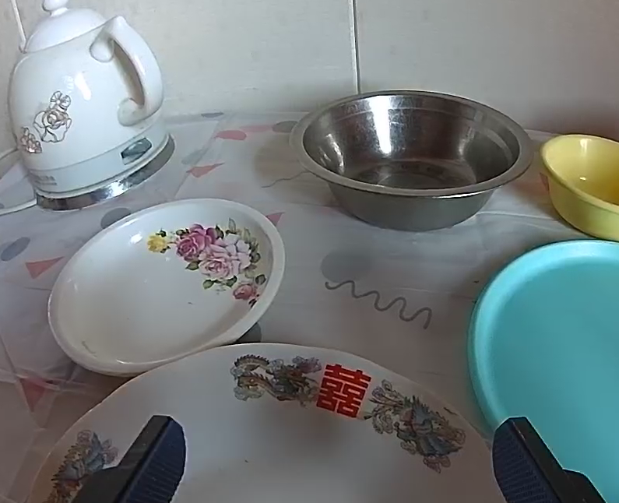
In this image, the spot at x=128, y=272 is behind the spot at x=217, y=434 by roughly 4.8 inches.
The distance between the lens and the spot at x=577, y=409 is 8.1 inches.
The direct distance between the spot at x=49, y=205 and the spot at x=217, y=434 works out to 12.8 inches.
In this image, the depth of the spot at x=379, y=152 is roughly 16.0 inches.
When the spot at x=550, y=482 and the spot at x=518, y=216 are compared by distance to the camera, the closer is the spot at x=550, y=482.
